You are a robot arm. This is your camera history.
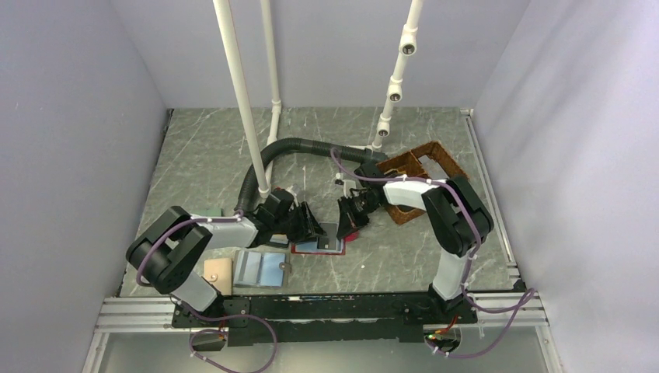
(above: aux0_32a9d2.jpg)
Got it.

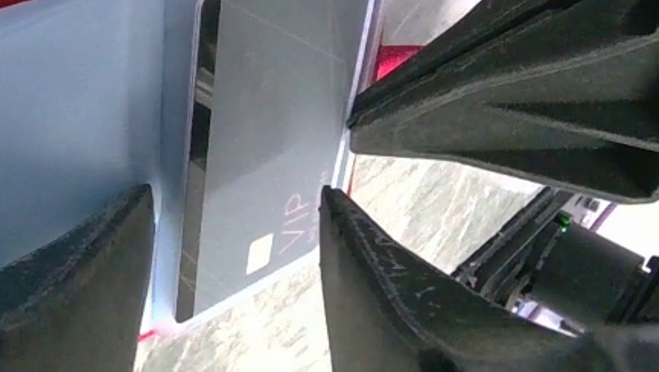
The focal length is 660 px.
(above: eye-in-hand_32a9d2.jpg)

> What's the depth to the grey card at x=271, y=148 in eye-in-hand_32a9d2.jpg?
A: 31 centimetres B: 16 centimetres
B
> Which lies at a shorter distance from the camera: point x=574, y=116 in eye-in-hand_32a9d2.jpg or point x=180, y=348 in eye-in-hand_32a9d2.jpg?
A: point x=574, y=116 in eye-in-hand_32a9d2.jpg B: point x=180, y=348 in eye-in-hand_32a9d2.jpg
A
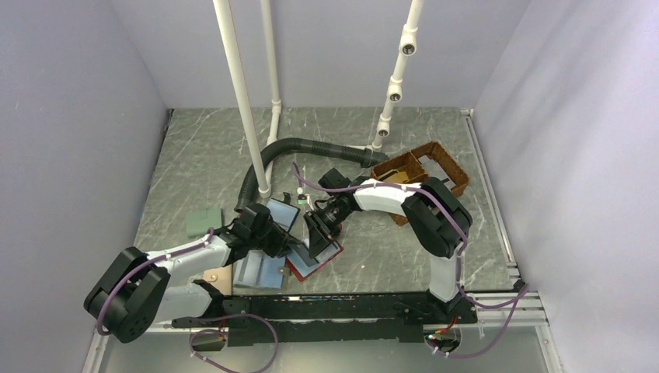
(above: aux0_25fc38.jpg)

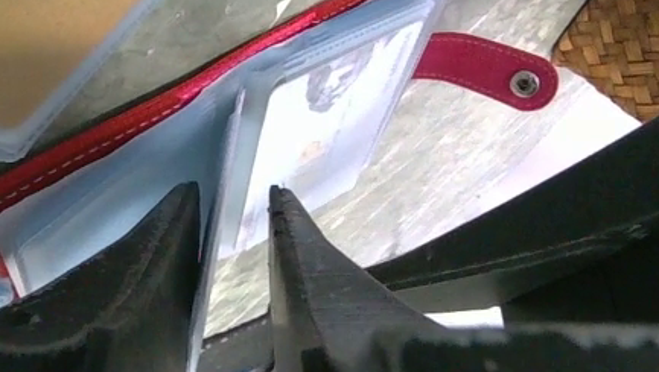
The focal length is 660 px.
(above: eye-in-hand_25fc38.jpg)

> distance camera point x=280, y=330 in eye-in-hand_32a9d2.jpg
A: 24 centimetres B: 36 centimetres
A
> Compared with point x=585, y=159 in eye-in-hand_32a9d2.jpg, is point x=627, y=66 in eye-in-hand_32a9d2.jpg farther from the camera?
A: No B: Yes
A
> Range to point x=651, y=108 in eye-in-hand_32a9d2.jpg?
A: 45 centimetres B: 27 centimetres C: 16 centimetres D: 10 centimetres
C
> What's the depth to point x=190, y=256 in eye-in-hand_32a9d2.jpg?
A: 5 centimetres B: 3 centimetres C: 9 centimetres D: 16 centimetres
D
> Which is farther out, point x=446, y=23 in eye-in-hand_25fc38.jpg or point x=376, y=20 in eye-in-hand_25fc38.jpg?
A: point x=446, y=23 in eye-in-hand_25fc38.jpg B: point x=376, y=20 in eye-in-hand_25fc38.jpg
A
